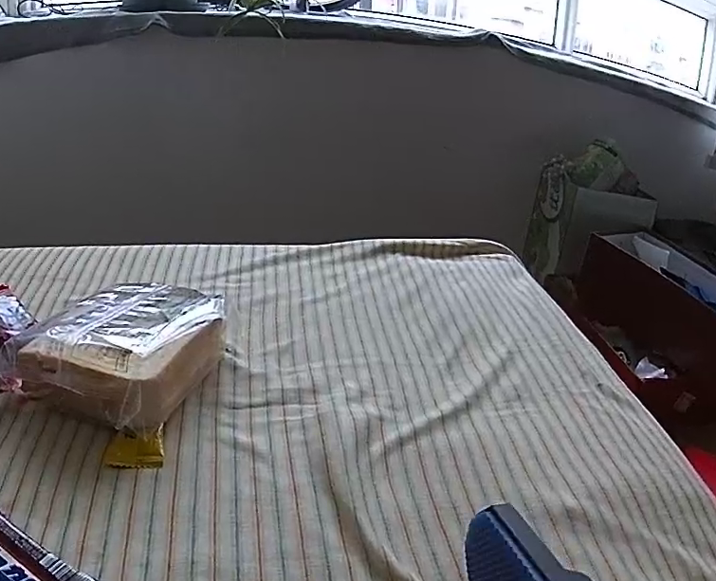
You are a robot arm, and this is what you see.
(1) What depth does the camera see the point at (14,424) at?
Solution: 26.2cm
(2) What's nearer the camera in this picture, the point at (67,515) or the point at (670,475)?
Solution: the point at (67,515)
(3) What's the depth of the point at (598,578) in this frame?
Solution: 22.8cm
